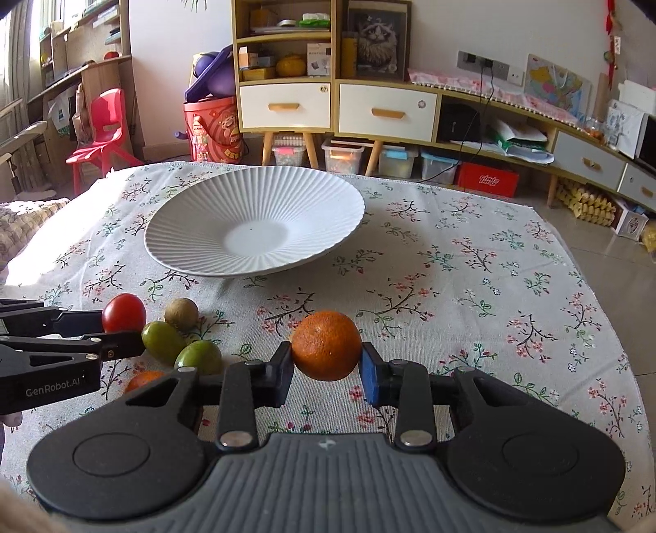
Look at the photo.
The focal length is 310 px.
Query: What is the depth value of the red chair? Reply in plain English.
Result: The camera is separated from the red chair by 110.9 centimeters.
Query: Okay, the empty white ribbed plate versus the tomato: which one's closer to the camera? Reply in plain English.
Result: Of the tomato and the empty white ribbed plate, the one nearer the lens is the tomato.
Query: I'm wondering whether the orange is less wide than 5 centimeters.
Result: Yes.
